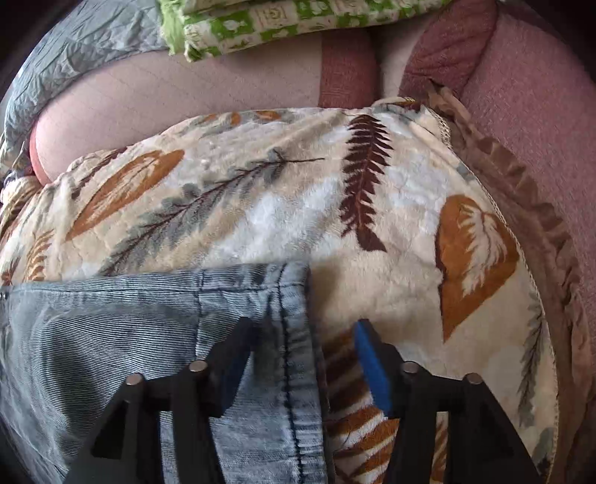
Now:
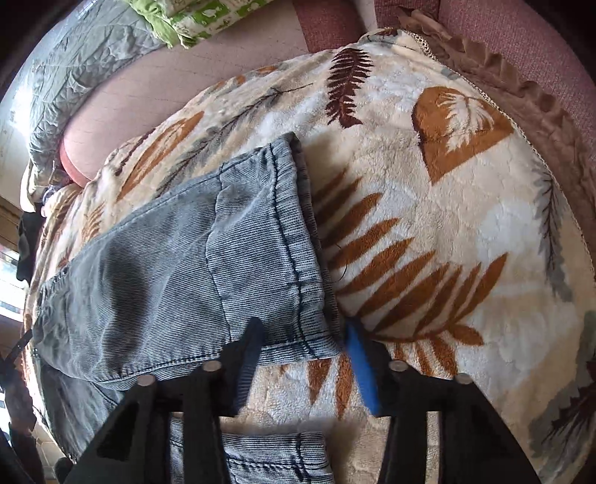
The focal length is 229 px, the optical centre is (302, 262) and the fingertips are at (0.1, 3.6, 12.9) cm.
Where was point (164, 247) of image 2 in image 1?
[122, 363]
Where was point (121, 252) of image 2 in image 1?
[66, 346]
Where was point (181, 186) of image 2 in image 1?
[142, 276]
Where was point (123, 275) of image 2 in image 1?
[70, 375]
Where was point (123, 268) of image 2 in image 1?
[72, 366]
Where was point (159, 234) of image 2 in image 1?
[114, 347]
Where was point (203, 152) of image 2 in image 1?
[174, 222]
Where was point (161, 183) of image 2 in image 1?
[117, 247]
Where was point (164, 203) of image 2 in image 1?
[119, 294]
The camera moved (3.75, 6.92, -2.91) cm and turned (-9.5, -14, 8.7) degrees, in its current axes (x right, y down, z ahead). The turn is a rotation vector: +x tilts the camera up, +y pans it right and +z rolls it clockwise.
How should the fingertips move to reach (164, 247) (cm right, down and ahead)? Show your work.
In image 1: (122, 363)
Lens distortion: too large to triangulate
Estimated depth: about 16.1 cm
Right of the camera: about -11.1 cm
Down from the camera: about -1.3 cm
From the fingertips = (right, down, depth) - fingertips = (-11.1, -1.3, 16.1) - (0.1, 3.6, 12.9) = (-11.2, -4.9, 3.2) cm
Between the fingers? no
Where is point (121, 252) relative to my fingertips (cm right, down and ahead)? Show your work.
In image 1: (66, 346)
Lens distortion: too large to triangulate
Estimated depth: about 16.0 cm
Right of the camera: about -16.4 cm
Down from the camera: about -0.9 cm
From the fingertips = (right, down, depth) - fingertips = (-16.4, -0.9, 16.0) - (0.1, 3.6, 12.9) = (-16.5, -4.5, 3.1) cm
Between the fingers? no
